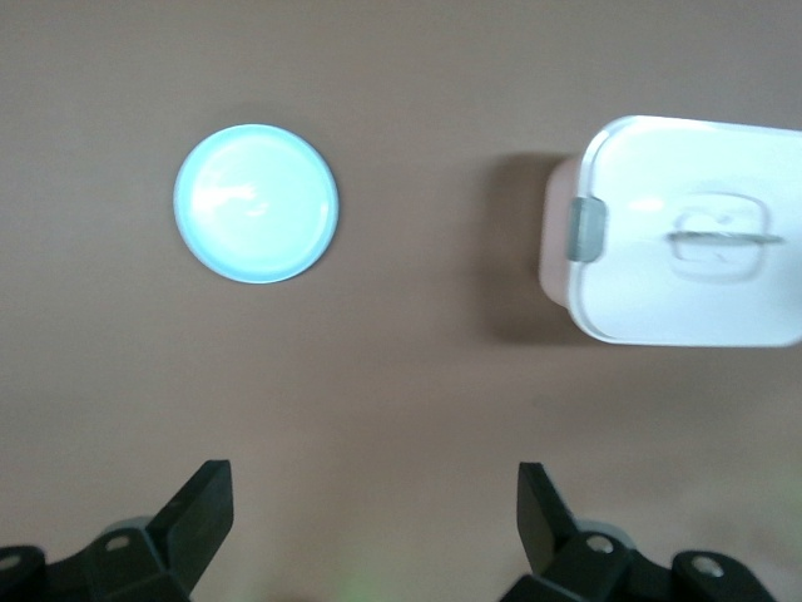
[request] Sorting the image centre and the blue plate at (257, 205) by x ascending, which comes first, the centre or the object?
[reply] the object
[request] To reach the box at (683, 231) from the image centre, should the gripper move towards or away from the image's left edge?
[reply] away from
[request] If the box at (683, 231) were knocked straight sideways toward the closer of the photo's left and right edges, which edge would it head for, right or left?
[reply] right
[request] Does moving the blue plate at (257, 205) to the image centre require decreasing its x-coordinate?
[reply] no
